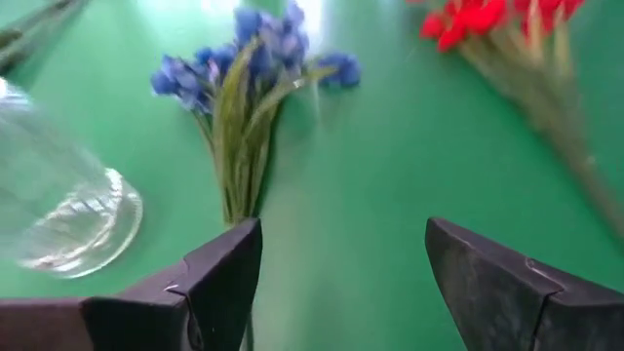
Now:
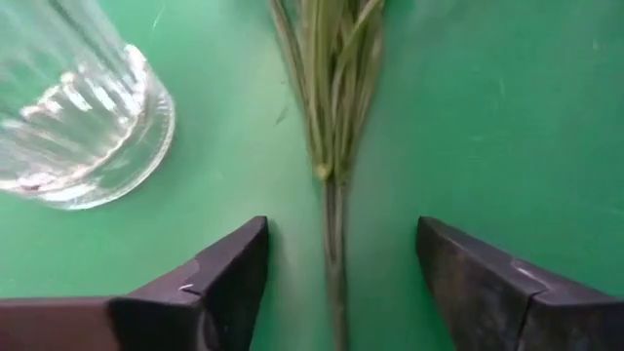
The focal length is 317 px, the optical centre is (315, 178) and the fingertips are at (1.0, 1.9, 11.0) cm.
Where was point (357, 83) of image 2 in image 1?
[250, 170]
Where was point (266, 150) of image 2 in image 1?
[203, 225]
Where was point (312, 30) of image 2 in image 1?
[221, 145]
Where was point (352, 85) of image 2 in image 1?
[246, 171]
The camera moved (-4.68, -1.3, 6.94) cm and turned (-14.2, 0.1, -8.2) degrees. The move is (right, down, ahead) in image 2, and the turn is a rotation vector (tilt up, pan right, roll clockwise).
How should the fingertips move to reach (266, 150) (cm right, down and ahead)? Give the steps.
In image 1: (203, 225)
Lens distortion: small
Corrected for the turn = (203, 225) rotated by (14.2, -0.1, 8.2) degrees = (202, 130)
Disparity in x = 202 - 266 = -64 px
Pixels from centre = 202 - 315 = -113 px
Depth = (focal length · move right - pixels from centre · move ahead) / disparity = (317 · (-4.68) - (-113) · 6.94) / (-64) = (-1483.56 - (-784.22)) / (-64) = -699.34 / (-64) = 10.9 cm
Right of the camera = (x - centre x) · depth / focal length = (266 - 315) · 10.9 / 317 = -1.7 cm
Down from the camera = (y - centre y) · depth / focal length = (150 - 178) · 10.9 / 317 = -1.0 cm
From the fingertips = (right, down, depth) - fingertips = (-1.7, -1.0, 10.9) - (1.0, 1.9, 11.0) = (-2.7, -2.9, -0.1) cm
Is that point where the fingertips would close? no
